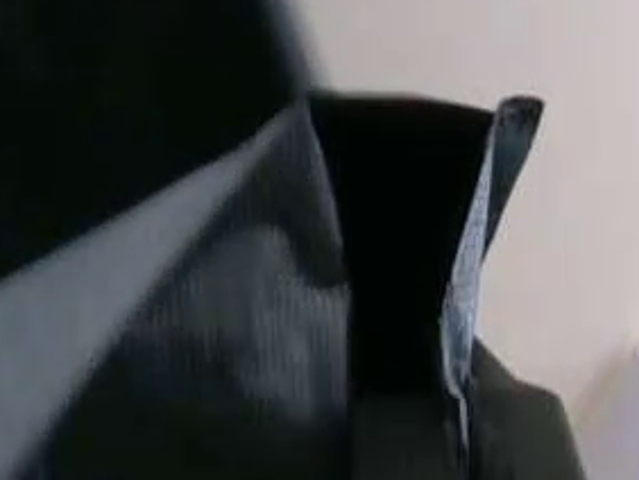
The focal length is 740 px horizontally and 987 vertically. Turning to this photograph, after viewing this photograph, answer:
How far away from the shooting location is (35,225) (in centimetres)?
31.3

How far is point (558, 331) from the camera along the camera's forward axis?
0.61 metres

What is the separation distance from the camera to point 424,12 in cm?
40.7

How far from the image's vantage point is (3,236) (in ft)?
1.01

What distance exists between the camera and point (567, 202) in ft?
1.76

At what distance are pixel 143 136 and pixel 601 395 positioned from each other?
20.73 inches

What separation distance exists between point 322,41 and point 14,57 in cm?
15.4

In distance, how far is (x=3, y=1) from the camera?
10.73 inches

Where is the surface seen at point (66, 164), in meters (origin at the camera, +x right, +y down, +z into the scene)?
(-0.100, -0.022, 0.308)

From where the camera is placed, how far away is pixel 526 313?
57.4 cm

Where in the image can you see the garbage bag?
(91, 293)

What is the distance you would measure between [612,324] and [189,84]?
0.47 meters

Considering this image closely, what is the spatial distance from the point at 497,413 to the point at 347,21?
0.959ft

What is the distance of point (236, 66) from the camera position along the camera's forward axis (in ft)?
1.06

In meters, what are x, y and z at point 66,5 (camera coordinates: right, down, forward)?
(-0.090, -0.062, 0.284)
